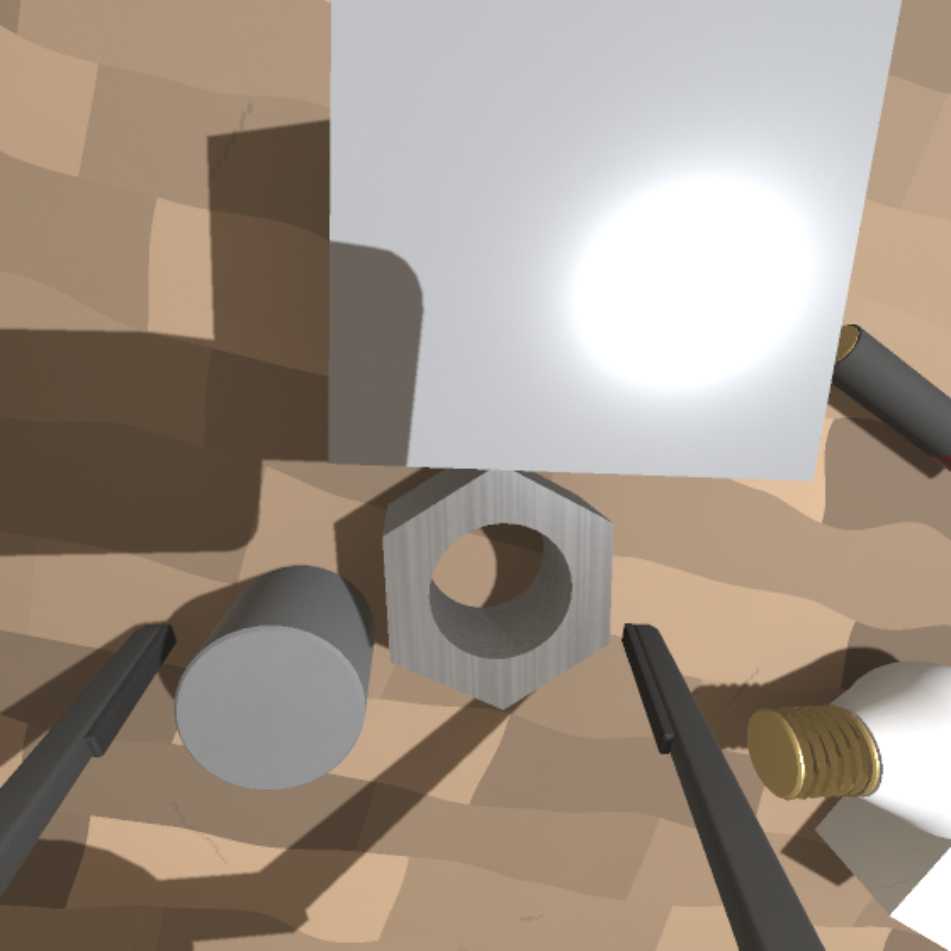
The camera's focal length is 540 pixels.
how much sideways and how much vertical for the gripper to target the bulb at <866, 744>
Report lengths in cm. Count right and up as positive. (9.1, -1.9)
how much sideways and how much vertical for the gripper to target the spot at <89, 146>
Report lengths in cm. Count right and up as positive. (-4.8, 8.2)
how much sideways and how much vertical for the gripper to target the block at <895, 865>
Report lengths in cm. Count right and up as positive. (10.7, -5.5)
how much sideways and how much vertical for the gripper to target the block at <595, 230>
Report lengths in cm. Count right and up as positive. (2.6, 7.3)
how much sideways and how much vertical for the gripper to target the battery at <894, 393>
Report lengths in cm. Count right and up as positive. (9.5, 4.2)
how much sideways and how much vertical for the gripper to target the nut at <517, 627>
Report lengths in cm. Count right and up as positive. (2.3, 0.2)
Please report the left/right offset of the cylinder at <281, 681> from the gripper. Report lengths in cm. Count right as positive. -1.6
wrist cam says up or down from the tool axis for the spot at <369, 532>? up
